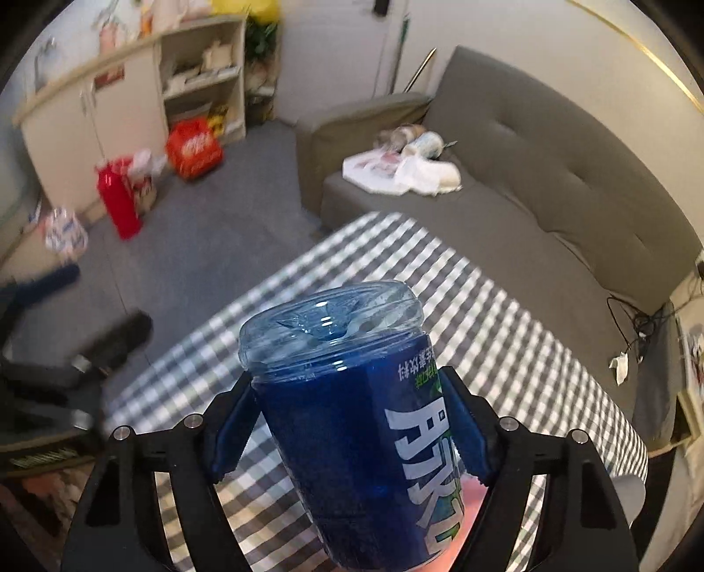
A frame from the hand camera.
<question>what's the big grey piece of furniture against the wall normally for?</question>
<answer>Sitting or lounging on</answer>
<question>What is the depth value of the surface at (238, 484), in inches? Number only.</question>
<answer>5.3</answer>
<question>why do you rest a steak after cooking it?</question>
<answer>So it keeps its juices</answer>
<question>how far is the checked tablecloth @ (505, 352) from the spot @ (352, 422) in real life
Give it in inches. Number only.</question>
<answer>8.1</answer>
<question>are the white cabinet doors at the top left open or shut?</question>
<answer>The cabinet doors are shut.</answer>
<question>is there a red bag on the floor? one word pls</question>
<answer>Yes</answer>
